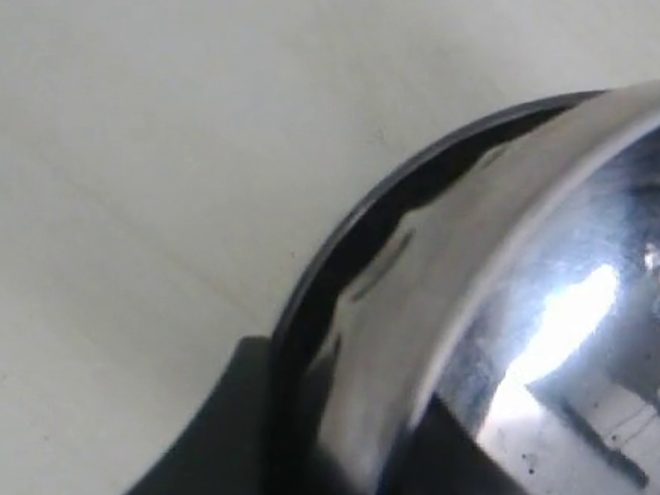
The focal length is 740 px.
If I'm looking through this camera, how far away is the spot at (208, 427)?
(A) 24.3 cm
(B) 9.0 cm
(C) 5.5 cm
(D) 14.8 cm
B
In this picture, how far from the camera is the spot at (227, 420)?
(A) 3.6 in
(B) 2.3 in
A
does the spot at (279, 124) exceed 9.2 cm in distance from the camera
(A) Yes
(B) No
A
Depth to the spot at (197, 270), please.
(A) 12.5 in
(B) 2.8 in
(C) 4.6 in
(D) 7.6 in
D
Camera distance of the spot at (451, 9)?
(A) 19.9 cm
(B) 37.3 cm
A
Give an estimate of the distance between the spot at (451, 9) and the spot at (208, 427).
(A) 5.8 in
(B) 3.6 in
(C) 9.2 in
A
